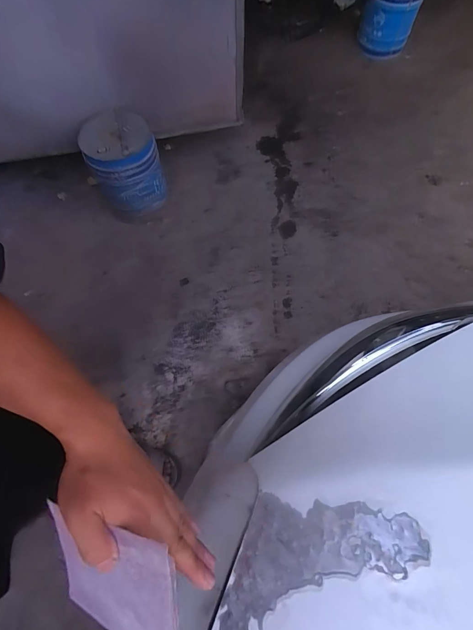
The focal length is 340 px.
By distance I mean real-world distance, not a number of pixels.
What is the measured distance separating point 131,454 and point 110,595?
4.45 inches

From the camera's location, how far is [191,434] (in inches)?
46.04

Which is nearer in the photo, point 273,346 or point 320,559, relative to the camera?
point 320,559

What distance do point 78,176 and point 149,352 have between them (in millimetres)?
881

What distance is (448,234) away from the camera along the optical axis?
142.5 centimetres

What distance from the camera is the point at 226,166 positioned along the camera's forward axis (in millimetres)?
1560

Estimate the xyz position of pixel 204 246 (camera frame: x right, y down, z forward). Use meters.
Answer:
(-0.137, -0.289, 1.417)

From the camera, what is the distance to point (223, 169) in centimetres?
155.6

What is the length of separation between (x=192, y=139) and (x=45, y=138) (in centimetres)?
57.4

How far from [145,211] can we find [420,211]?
3.876 feet

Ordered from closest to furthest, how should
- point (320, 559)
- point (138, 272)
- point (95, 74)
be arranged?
1. point (320, 559)
2. point (95, 74)
3. point (138, 272)

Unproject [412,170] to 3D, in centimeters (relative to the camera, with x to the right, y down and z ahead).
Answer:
(80.1, -65.9, 153.3)

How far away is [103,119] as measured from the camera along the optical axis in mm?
1193

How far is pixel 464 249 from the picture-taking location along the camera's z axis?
4.585 feet

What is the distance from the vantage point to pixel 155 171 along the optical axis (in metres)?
1.276

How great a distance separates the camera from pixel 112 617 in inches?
11.93

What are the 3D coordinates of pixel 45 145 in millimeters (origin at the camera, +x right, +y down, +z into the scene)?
(-735, -655, 1273)

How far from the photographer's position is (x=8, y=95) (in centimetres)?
115.9

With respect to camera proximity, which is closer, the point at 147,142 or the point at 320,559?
the point at 320,559

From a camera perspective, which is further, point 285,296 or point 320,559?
point 285,296

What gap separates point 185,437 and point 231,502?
0.781 m

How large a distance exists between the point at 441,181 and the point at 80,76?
1.511m

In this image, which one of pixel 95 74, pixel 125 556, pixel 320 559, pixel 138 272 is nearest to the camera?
pixel 125 556
